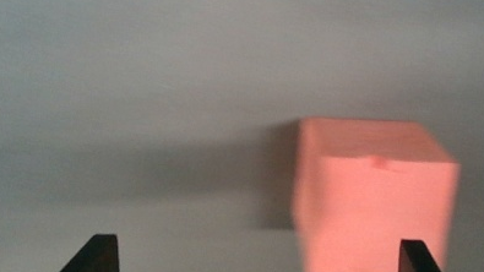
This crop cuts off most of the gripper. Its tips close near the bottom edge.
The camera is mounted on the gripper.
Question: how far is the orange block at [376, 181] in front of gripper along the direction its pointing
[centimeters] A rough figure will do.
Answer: 4 cm

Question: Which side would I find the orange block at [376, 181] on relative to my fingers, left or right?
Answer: right

